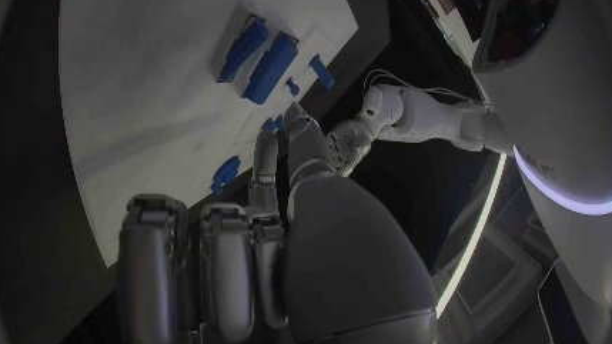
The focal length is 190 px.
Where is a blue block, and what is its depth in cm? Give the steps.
Position in the image: (273, 66)
Edges: (250, 99), (291, 37)
Span in the image = sqrt((291 - 250)**2 + (99 - 37)**2) = 74 px
True span ~ 6.2 cm
Distance from the camera = focal length * true span / span in the image = 190 * 6.2 / 74 = 15.9 cm
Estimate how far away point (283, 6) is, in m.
0.145
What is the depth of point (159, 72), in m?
0.102
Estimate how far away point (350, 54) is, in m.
0.405
